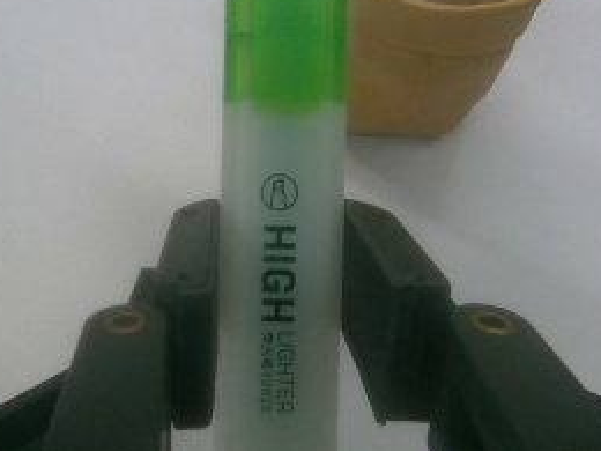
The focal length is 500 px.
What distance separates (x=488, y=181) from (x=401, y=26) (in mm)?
86

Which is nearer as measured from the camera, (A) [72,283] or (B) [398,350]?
(B) [398,350]

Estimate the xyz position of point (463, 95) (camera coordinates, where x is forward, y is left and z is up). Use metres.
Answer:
(0.187, -0.058, 0.047)

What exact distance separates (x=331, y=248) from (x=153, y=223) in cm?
12.6

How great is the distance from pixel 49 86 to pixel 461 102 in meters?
0.18

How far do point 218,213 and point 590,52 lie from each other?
227mm

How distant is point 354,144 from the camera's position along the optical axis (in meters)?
0.22

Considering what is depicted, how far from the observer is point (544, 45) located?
0.25 metres

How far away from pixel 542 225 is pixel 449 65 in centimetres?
8.1

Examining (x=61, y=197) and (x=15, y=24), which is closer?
(x=61, y=197)

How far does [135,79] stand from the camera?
22.2 centimetres

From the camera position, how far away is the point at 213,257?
0.08m

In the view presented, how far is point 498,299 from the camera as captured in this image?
0.20 m

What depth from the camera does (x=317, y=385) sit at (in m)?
0.09

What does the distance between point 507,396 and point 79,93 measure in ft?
0.71

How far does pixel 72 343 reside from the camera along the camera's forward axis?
17.6 cm

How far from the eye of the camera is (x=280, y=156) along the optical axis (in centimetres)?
8.3

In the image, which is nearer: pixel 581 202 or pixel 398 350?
pixel 398 350

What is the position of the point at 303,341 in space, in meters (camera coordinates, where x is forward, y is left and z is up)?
(0.087, 0.000, -0.020)

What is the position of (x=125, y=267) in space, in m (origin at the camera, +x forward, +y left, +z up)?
(0.188, 0.068, -0.016)

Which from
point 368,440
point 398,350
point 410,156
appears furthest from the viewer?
point 410,156

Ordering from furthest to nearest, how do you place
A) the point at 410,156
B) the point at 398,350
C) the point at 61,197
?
the point at 410,156
the point at 61,197
the point at 398,350

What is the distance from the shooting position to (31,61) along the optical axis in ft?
0.73
